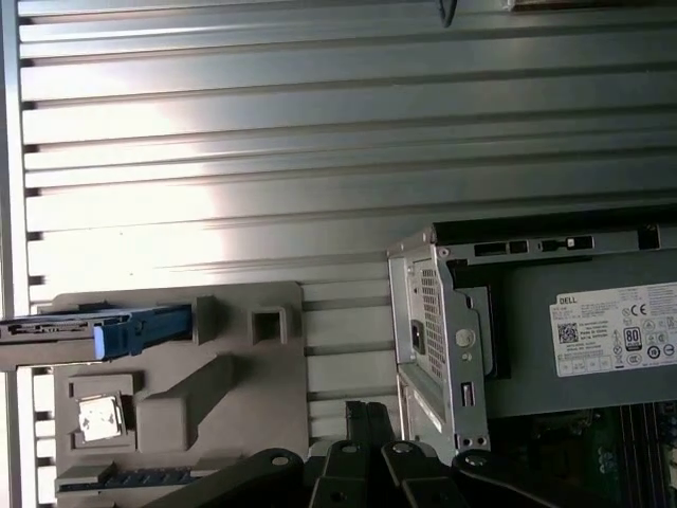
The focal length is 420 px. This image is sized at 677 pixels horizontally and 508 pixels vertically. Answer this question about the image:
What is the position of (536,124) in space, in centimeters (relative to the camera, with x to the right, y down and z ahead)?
(18.3, -12.5, 38.4)

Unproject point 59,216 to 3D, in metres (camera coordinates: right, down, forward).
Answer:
(-0.252, -0.039, 0.374)

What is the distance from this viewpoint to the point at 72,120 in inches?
14.88

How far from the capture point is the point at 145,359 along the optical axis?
0.362 metres

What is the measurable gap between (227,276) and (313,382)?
0.121 meters

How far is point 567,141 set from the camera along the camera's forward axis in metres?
0.383

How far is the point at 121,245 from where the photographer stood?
14.73 inches

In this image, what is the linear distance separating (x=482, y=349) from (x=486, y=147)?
241mm

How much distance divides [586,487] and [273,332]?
0.298 metres

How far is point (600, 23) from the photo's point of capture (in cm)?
38.9

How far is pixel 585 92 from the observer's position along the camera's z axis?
1.266 feet

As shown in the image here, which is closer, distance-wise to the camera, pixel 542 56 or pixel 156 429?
pixel 156 429

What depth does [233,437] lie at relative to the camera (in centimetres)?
36.1

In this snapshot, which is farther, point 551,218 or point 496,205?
point 496,205

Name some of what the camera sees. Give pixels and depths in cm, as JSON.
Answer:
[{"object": "disk", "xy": [139, 329], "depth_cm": 24.3}]

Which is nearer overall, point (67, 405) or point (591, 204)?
point (67, 405)

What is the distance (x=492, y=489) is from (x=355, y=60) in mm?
372

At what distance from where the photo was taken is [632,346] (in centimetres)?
21.6
